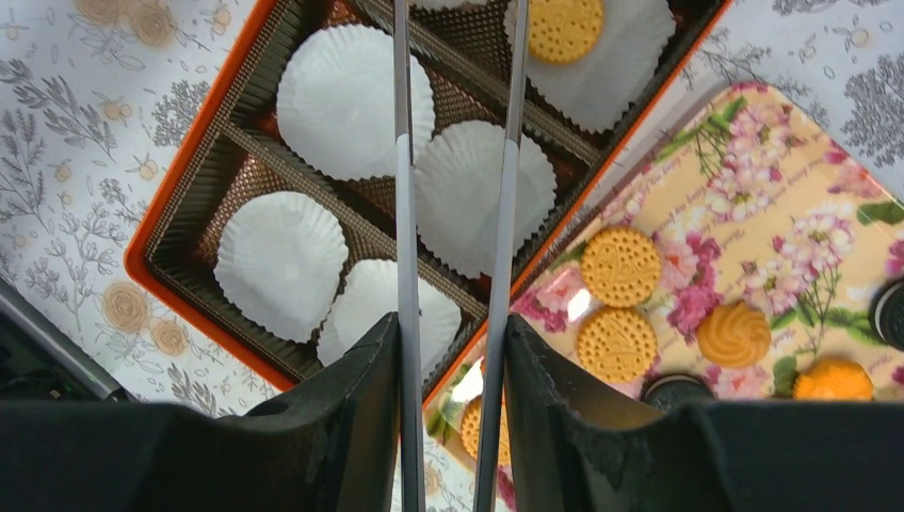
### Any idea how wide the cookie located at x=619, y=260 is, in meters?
Approximately 0.046 meters.

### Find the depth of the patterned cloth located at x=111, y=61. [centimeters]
31.5 centimeters from the camera.

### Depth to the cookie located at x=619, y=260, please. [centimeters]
I'd say 27.9 centimeters.

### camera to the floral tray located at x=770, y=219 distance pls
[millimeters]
Approximately 273 millimeters.

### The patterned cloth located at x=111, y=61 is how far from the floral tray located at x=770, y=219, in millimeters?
~443 millimeters

